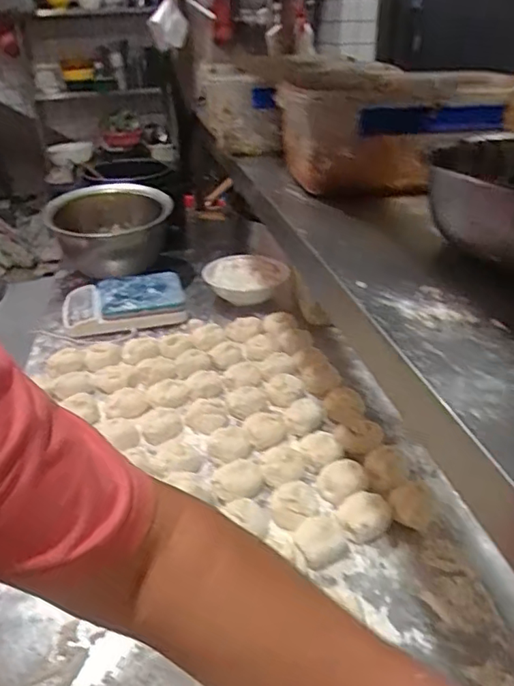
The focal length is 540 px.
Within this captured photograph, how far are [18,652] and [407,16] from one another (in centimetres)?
181.0

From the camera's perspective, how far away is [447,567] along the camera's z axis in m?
0.539

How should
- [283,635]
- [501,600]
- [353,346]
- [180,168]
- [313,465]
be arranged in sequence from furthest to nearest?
[180,168], [353,346], [313,465], [501,600], [283,635]

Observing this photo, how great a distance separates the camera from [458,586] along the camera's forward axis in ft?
1.715

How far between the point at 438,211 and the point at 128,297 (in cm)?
61.0

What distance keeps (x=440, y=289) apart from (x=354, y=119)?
254 mm

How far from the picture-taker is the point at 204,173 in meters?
1.349

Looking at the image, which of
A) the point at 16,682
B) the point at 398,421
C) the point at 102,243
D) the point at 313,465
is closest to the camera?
the point at 16,682

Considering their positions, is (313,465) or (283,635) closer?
(283,635)

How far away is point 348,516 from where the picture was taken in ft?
1.837

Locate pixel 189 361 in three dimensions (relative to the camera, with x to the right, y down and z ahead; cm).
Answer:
(-10.3, 2.8, 81.9)

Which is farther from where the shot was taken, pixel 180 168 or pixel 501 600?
pixel 180 168

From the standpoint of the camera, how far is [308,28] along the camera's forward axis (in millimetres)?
1135

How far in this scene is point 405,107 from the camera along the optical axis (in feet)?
1.786

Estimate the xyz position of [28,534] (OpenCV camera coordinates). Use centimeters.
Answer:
(-10.5, 8.8, 24.9)

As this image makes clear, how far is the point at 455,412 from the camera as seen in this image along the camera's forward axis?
28.9 centimetres

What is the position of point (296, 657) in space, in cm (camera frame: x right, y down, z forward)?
(2.2, 17.4, 29.9)

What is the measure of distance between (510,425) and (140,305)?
2.407 feet

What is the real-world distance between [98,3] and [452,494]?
1.000 metres

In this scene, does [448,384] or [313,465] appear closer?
[448,384]

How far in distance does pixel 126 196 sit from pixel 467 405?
3.155 ft

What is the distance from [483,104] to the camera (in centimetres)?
55.8

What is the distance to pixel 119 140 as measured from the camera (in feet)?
7.363
